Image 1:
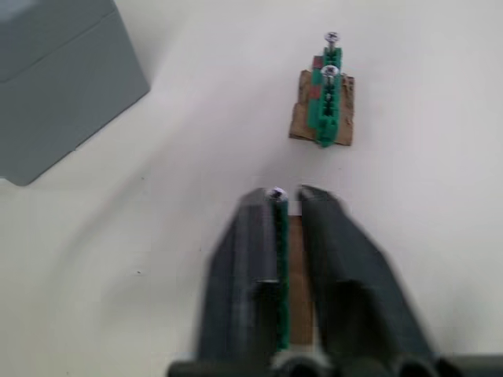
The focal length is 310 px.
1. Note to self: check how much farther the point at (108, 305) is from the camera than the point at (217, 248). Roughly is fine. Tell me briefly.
The point at (108, 305) is farther by 31 mm.
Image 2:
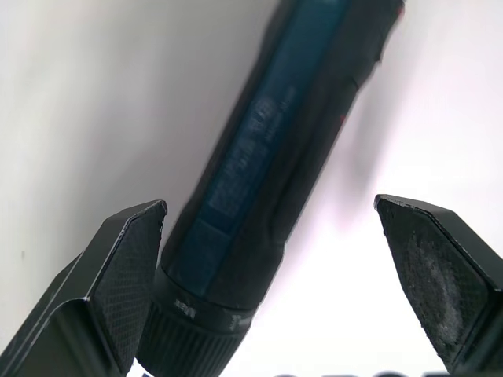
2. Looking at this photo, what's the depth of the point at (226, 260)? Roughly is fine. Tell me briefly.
It's 88 mm away.
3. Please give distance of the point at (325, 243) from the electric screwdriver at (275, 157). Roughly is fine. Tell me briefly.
It's about 49 mm.
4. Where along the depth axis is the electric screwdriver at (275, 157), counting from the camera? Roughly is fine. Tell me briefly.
Its depth is about 88 mm.
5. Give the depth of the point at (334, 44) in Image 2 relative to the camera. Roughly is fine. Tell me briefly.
About 90 mm from the camera.
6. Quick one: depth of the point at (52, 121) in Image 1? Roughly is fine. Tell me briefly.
It's 123 mm away.
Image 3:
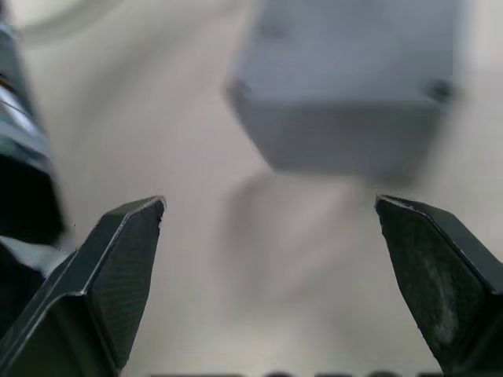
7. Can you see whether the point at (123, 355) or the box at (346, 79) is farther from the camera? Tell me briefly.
It would be the box at (346, 79).
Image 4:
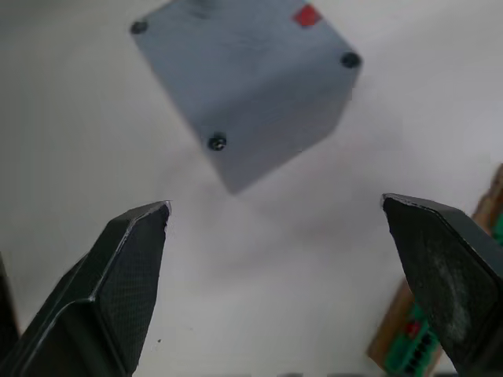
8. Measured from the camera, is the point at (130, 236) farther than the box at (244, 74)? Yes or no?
No
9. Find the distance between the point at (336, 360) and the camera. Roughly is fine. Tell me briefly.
About 140 mm from the camera.
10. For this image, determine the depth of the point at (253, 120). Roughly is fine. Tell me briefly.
It's 119 mm away.
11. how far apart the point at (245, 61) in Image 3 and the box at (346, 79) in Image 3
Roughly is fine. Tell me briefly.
It comes to 39 mm.
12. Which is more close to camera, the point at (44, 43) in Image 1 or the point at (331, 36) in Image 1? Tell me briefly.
The point at (44, 43) in Image 1 is in front.
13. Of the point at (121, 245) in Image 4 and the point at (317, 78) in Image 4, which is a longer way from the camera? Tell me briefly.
The point at (317, 78) in Image 4 is deeper.
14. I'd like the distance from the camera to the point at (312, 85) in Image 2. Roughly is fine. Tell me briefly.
Roughly 89 mm from the viewpoint.
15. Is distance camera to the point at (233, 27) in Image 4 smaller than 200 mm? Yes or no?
Yes
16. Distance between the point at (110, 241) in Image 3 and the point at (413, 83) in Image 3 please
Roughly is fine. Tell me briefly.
Roughly 97 mm.
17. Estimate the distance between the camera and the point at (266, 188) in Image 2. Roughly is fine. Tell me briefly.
About 88 mm.
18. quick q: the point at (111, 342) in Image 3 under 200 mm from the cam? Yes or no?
Yes
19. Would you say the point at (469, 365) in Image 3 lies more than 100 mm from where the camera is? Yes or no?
No
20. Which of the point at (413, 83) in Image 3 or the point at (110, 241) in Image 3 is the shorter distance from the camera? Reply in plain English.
The point at (110, 241) in Image 3, by the look of it.
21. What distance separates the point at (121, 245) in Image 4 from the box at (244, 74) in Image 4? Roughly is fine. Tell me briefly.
I'd say 83 mm.
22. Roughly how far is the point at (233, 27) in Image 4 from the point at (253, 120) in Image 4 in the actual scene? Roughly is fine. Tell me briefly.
That's roughly 42 mm.
